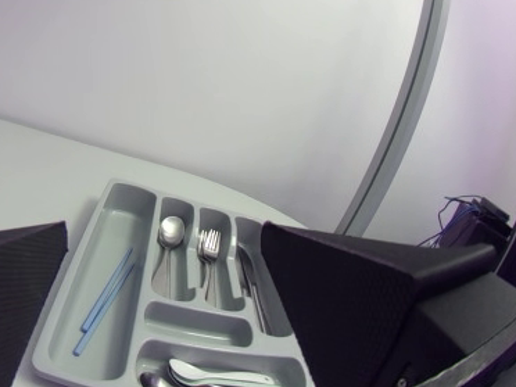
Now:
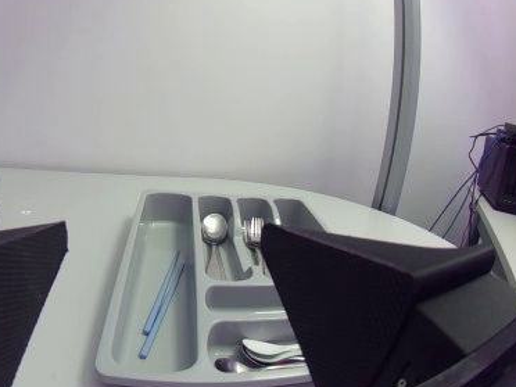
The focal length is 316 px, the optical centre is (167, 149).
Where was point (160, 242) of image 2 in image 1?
[117, 231]
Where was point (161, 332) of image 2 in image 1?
[98, 332]
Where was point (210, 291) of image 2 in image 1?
[150, 305]
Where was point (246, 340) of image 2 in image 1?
[173, 360]
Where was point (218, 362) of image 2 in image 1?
[143, 377]
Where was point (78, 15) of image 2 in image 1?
out of view
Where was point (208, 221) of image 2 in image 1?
[167, 224]
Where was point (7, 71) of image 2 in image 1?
[5, 17]
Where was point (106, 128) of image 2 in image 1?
[90, 96]
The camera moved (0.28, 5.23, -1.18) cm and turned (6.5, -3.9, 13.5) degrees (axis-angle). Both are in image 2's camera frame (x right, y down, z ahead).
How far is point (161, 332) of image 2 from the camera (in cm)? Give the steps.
In image 1: (98, 332)
Lens distortion: too large to triangulate
Estimated depth ~ 28.5 cm
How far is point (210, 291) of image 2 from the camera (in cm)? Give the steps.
In image 1: (150, 305)
Lens distortion: too large to triangulate
Estimated depth ~ 30.1 cm
